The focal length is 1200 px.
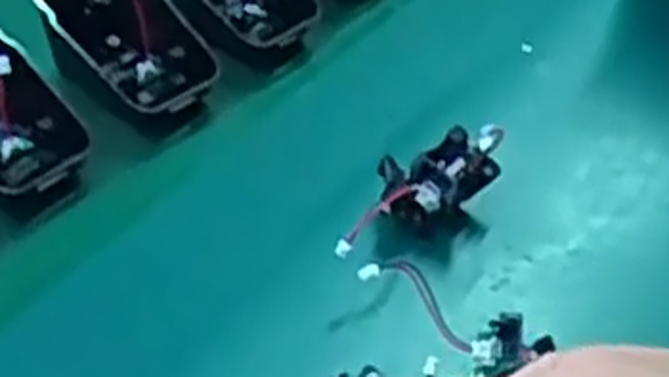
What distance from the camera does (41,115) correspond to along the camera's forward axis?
0.443 m

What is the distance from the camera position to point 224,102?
0.485 metres

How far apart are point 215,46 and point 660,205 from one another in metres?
0.188

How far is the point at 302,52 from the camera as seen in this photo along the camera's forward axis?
0.516 meters

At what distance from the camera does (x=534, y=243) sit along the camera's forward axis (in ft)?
1.343

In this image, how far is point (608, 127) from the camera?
0.461 metres

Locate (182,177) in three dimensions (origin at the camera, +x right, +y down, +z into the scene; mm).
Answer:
(-56, -4, 453)

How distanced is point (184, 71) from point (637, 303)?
0.642 ft

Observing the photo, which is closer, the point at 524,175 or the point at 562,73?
the point at 524,175

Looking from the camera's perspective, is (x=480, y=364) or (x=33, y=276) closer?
(x=480, y=364)

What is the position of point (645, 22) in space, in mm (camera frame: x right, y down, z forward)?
(135, -72, 514)

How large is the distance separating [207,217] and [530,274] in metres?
0.117

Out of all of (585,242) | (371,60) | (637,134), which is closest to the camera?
(585,242)

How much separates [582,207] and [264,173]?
4.60 inches

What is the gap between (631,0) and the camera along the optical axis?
20.51 inches

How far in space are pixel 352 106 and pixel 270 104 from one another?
0.032m

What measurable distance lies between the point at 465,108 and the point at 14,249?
179 mm

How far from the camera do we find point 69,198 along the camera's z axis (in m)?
0.443

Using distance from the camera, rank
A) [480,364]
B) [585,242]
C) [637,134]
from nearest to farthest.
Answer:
[480,364]
[585,242]
[637,134]

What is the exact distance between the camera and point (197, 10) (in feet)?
1.601

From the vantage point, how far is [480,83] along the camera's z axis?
1.604 ft

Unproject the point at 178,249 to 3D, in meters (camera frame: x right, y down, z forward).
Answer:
(-0.053, 0.021, 0.419)

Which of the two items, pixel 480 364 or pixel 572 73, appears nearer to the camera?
pixel 480 364
